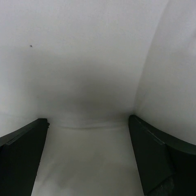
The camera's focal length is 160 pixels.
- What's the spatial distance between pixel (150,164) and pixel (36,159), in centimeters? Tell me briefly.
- In the real scene, pixel (150,164) and pixel (36,159) are separated by 8.1 cm, point to point.
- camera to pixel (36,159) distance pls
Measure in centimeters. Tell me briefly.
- The z-distance from the camera to pixel (36,159) is 11.9 cm.
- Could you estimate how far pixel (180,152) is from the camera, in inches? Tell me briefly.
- Looking through the camera, pixel (180,152) is about 2.5 in away.
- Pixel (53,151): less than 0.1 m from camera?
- No.
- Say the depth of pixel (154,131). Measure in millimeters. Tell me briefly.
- From the lens, pixel (154,131) is about 101 mm away.
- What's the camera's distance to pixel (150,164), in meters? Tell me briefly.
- Measured from the camera, pixel (150,164) is 0.096 m away.
